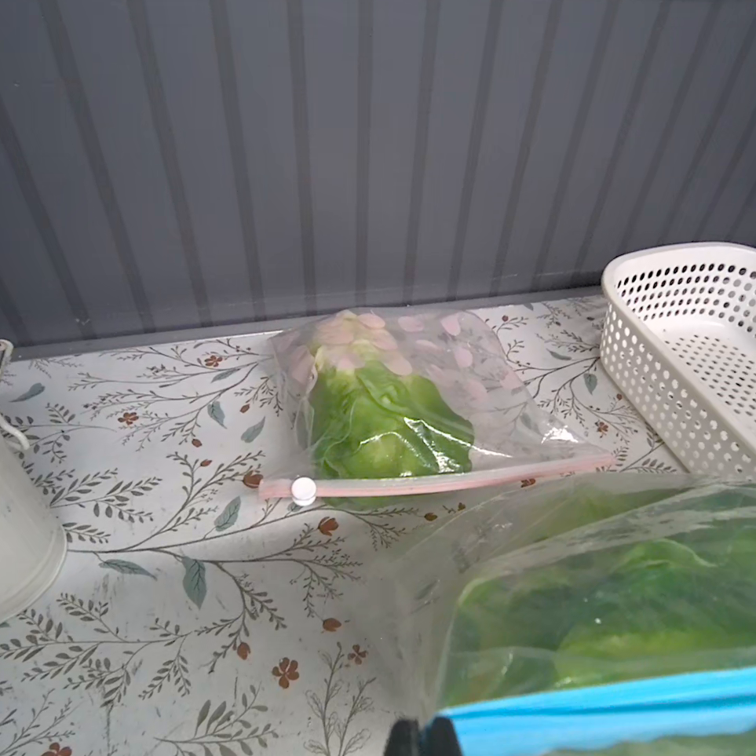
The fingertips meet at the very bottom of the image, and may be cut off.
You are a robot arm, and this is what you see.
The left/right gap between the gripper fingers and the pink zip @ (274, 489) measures 9.4 centimetres to the left.
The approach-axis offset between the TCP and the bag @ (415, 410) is 28.1 centimetres.
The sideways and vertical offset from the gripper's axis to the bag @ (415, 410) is 0.1 centimetres to the left and 5.8 centimetres down.
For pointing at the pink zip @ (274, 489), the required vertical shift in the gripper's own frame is down.
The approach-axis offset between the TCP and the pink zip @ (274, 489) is 23.6 centimetres.
